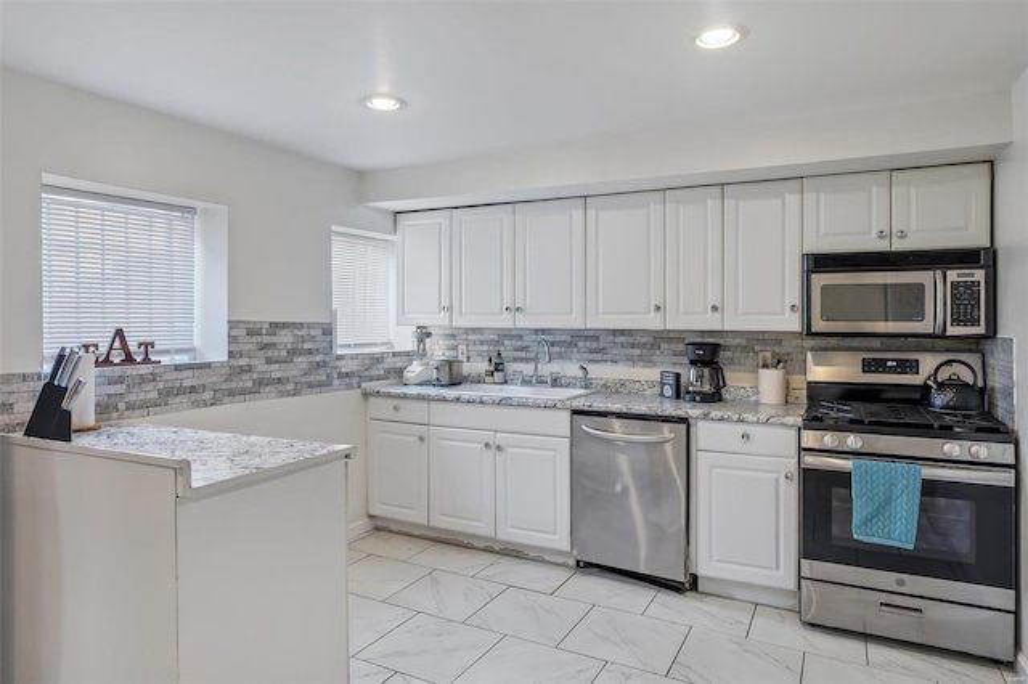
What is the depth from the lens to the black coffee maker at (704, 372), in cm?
340.8
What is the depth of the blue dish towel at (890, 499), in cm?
258.0
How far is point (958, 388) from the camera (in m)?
2.868
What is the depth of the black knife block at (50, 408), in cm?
205.7
